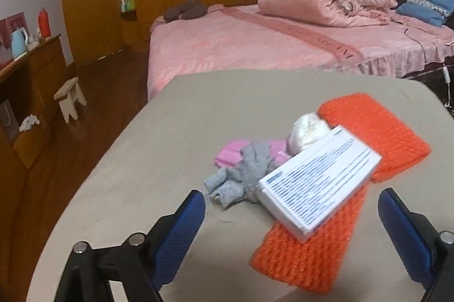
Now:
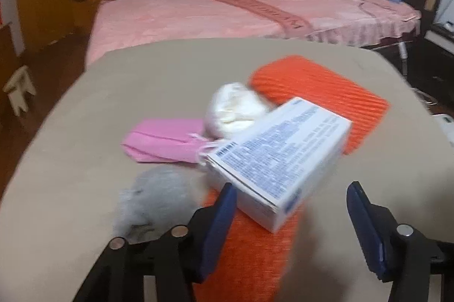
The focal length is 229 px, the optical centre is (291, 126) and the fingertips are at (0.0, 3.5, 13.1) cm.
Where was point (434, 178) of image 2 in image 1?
out of view
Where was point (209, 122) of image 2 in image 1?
[293, 143]
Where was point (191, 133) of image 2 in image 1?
[277, 151]
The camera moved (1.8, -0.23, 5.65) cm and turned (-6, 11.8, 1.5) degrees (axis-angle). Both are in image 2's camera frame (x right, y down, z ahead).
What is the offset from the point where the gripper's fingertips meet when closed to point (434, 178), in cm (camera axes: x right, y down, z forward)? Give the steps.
In image 1: out of view, so can't triangulate
Estimated depth ≈ 19.4 cm
Right of the camera ≈ 14.4 cm
Down from the camera ≈ 5.2 cm
From the fingertips = (right, down, depth) − fingertips = (14.4, 5.2, 19.4) − (0.0, 3.5, 13.1) = (14.4, 1.7, 6.3) cm
Between the fingers? no
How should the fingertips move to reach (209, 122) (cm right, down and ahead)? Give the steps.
In image 1: (293, 143)
Lens distortion: too large to triangulate
Estimated depth ≈ 17.4 cm
Right of the camera ≈ -6.5 cm
Down from the camera ≈ -0.3 cm
From the fingertips = (right, down, depth) − fingertips = (-6.5, -0.3, 17.4) − (0.0, 3.5, 13.1) = (-6.5, -3.8, 4.3) cm
Between the fingers? no
